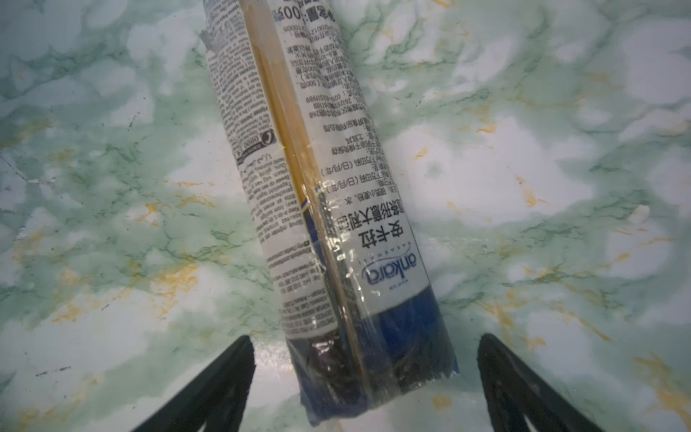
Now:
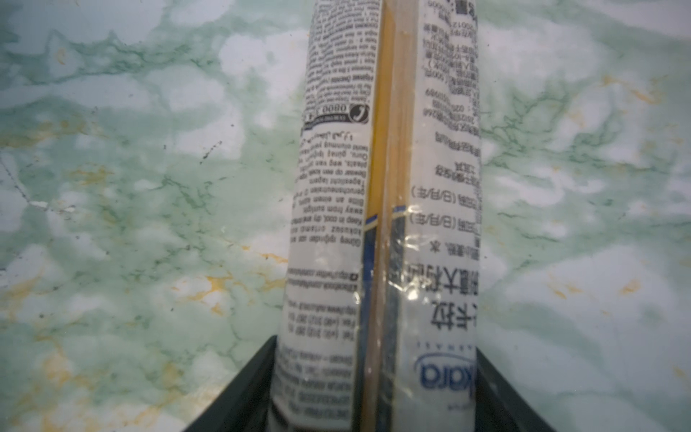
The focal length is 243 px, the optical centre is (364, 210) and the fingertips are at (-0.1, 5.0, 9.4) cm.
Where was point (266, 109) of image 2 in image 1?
[165, 80]
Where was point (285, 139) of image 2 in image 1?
[181, 99]
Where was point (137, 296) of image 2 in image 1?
[105, 226]
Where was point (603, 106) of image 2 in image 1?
[409, 18]
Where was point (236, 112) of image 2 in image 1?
[145, 87]
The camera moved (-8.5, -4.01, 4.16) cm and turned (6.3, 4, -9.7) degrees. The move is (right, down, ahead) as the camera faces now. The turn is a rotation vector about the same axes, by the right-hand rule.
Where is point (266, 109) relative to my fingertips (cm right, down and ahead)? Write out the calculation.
Match in image 1: (165, 80)
Lens distortion: small
Without the rotation = (165, 80) rotated by (-6.3, -4, 9.7) degrees = (171, 74)
Parallax in x = 171 − 266 = -95 px
Pixels from centre = 171 − 364 = -193 px
Depth = (focal length × move right − pixels from centre × move ahead) ÷ parallax = (243 × (-8.5) − (-193) × 4.16) ÷ (-95) = (-2065.5 − (-802.88)) ÷ (-95) = -1262.62 ÷ (-95) = 13.3 cm
Right of the camera ≈ -5.5 cm
Down from the camera ≈ -5.3 cm
Offset = (right, down, depth) − fingertips = (-5.5, -5.3, 13.3) − (-0.1, 5.0, 9.4) = (-5.4, -10.3, 3.9) cm
Would closing now pinch that exact spot? no
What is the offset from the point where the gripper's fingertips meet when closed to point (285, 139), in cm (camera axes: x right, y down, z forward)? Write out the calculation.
Match in image 1: (181, 99)
Lens distortion: small
Without the rotation = (181, 99) rotated by (-6.3, -4, 9.7) degrees = (183, 95)
Parallax in x = 183 − 285 = -102 px
Pixels from centre = 183 − 364 = -181 px
Depth = (focal length × move right − pixels from centre × move ahead) ÷ parallax = (243 × (-8.5) − (-181) × 4.16) ÷ (-102) = (-2065.5 − (-752.96)) ÷ (-102) = -1312.54 ÷ (-102) = 12.9 cm
Right of the camera ≈ -4.2 cm
Down from the camera ≈ -3.6 cm
Offset = (right, down, depth) − fingertips = (-4.2, -3.6, 12.9) − (-0.1, 5.0, 9.4) = (-4.1, -8.6, 3.5) cm
Would closing now pinch that exact spot? no
